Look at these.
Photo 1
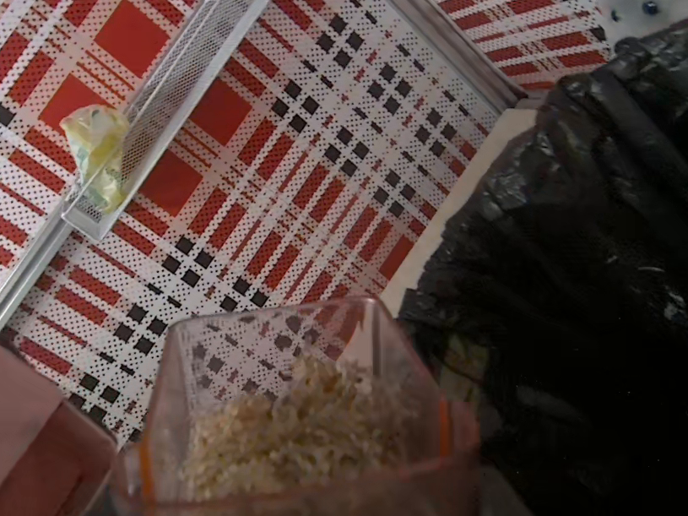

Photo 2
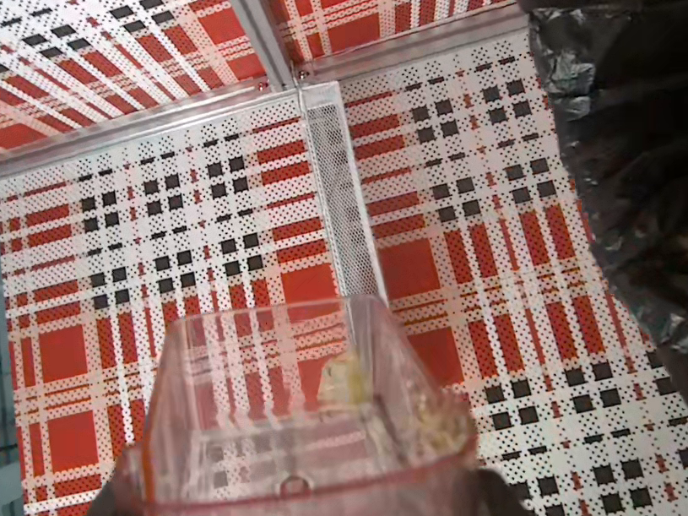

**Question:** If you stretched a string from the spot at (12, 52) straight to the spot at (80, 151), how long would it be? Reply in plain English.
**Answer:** Going straight from the spot at (12, 52) to the spot at (80, 151) covers 10.5 inches.

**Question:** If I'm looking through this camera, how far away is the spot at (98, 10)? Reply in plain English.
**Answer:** Relative to the camera, the spot at (98, 10) sits at a depth of 22.0 inches.

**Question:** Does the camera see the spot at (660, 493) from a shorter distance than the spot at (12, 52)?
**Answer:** No.

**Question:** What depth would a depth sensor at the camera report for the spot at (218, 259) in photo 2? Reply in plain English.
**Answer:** Seen from the camera, the spot at (218, 259) in photo 2 lies at a depth of 32.6 inches.

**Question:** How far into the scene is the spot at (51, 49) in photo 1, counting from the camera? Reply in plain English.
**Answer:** From where the picture was taken, the spot at (51, 49) in photo 1 is about 26.6 inches away.

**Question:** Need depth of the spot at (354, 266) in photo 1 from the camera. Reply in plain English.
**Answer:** The spot at (354, 266) in photo 1 lies at roughly 35.4 inches from the camera.

